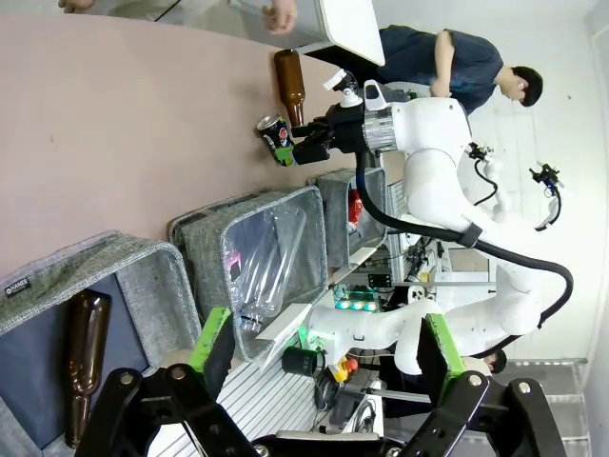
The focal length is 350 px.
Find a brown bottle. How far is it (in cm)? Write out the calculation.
Location: (288, 70)
Endpoints: (279, 90), (304, 86)
Size in pixels = sqrt((304 - 279)**2 + (90 - 86)**2) = 25 px
True size ~ 5.3 cm
Distance = focal length * true size / size in pixels = 350 * 5.3 / 25 = 74.2 cm
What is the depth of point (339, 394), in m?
1.208
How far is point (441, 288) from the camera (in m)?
1.868
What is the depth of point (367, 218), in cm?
103.3
